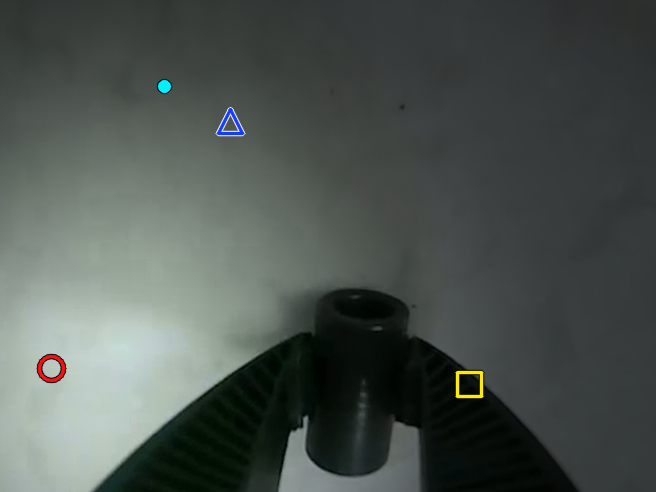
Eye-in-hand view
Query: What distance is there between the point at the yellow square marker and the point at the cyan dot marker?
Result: 3.3 in
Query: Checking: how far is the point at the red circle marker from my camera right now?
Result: 5.6 in
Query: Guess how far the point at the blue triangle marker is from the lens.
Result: 4.8 in
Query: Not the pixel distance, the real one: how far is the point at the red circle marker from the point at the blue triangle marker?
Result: 2.9 in
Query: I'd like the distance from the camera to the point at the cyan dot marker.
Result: 4.8 in
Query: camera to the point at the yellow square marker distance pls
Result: 4.2 in
